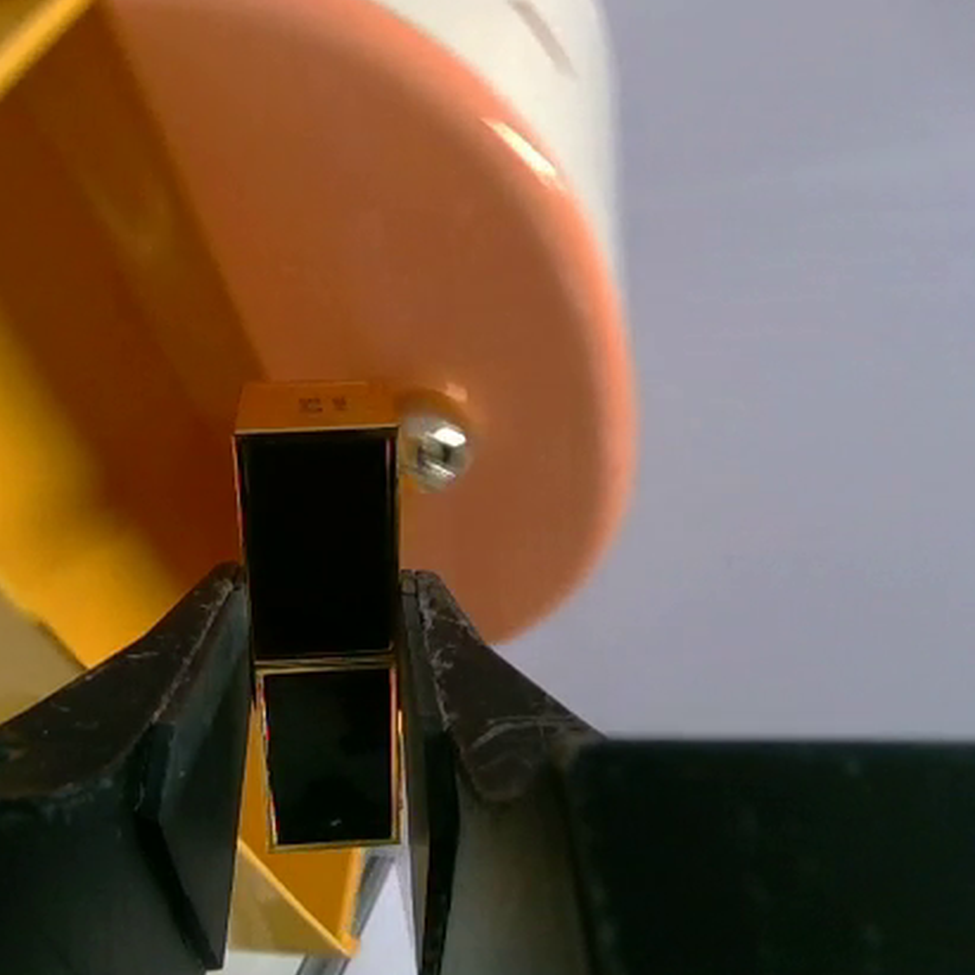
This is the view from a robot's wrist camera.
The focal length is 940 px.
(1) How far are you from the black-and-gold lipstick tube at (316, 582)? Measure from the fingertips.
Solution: 6 mm
